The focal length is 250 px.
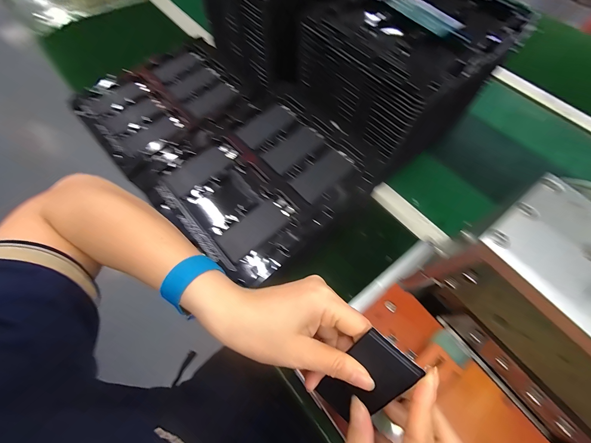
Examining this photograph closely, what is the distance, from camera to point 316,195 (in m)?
0.323

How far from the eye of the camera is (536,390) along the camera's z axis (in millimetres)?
203

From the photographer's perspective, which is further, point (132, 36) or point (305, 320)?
point (132, 36)

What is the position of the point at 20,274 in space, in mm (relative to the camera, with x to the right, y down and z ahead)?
(-209, 40, 190)

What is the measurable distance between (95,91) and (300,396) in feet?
1.965

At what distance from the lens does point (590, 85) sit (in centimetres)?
64.0

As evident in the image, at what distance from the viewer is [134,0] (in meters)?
0.694

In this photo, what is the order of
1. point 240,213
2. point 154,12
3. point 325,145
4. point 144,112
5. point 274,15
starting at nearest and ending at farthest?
1. point 240,213
2. point 325,145
3. point 274,15
4. point 144,112
5. point 154,12

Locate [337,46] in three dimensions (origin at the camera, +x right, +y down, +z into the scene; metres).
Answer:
(0.056, -0.231, 0.329)

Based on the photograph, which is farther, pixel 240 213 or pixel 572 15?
pixel 572 15

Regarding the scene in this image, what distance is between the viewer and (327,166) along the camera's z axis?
13.27 inches

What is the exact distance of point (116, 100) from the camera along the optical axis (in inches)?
18.08

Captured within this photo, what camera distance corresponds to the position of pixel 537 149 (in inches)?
19.89

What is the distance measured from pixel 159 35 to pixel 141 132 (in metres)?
0.611

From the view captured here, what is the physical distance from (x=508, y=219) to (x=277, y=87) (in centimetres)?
40.9

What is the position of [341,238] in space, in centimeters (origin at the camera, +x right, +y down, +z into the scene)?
(7.7, 2.8, 41.4)

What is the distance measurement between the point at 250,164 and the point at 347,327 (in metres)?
0.241

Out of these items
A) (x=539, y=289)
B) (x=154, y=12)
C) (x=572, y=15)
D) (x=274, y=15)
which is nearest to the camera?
(x=539, y=289)

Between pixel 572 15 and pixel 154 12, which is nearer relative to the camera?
pixel 154 12

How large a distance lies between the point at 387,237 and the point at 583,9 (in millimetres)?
2625

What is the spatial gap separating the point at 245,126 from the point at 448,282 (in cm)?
32.2

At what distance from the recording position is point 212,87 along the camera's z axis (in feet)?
1.487

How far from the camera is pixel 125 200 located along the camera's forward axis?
0.796 feet
